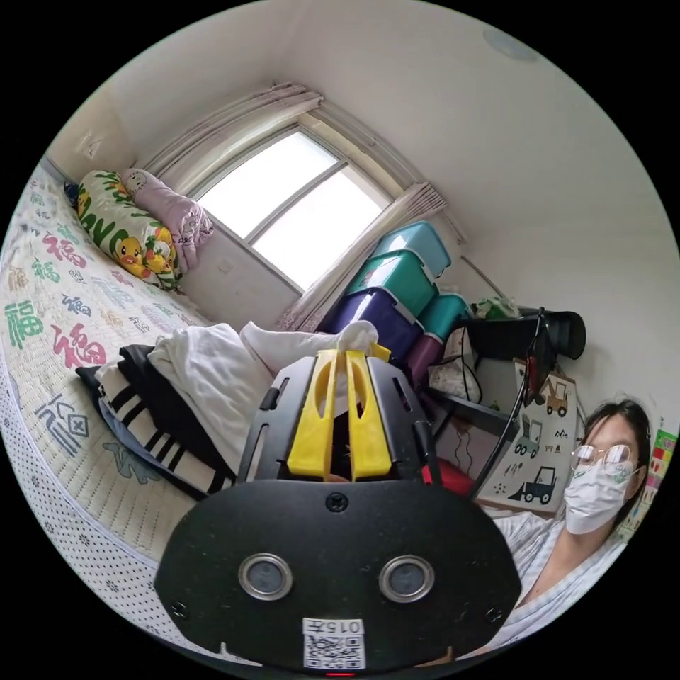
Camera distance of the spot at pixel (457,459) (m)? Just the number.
1.09
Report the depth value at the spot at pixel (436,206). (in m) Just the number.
2.08
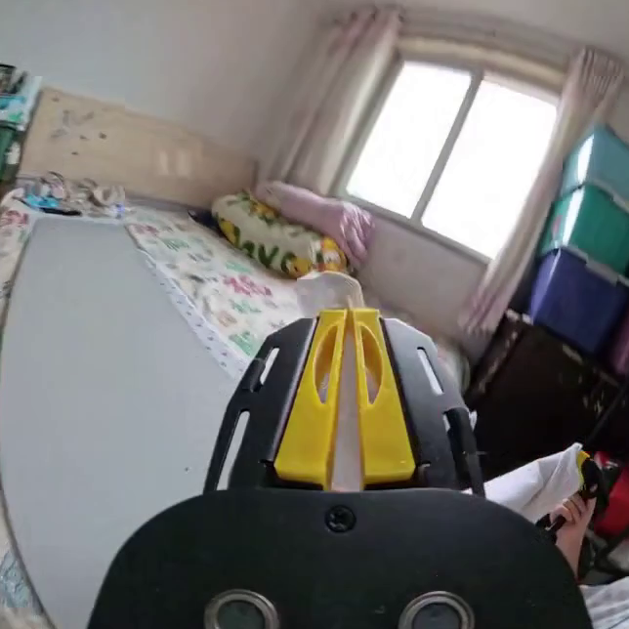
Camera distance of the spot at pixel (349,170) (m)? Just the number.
2.50
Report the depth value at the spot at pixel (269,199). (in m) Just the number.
2.09
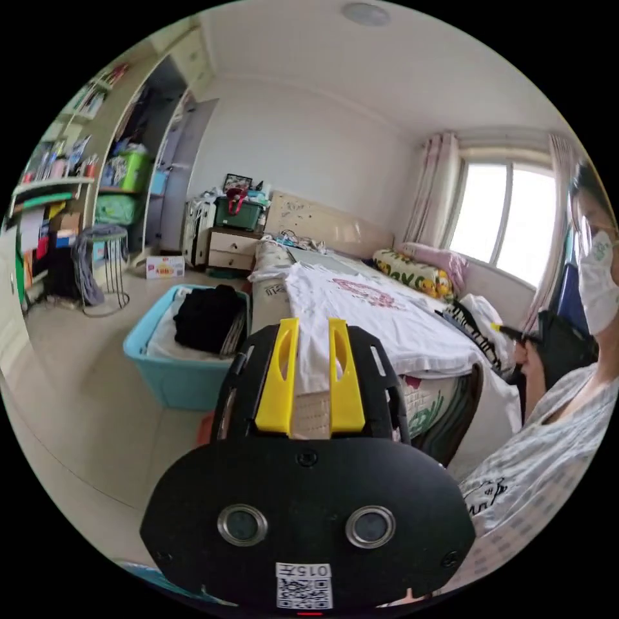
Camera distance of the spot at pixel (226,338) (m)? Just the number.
0.70
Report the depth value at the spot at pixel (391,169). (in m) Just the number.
2.48
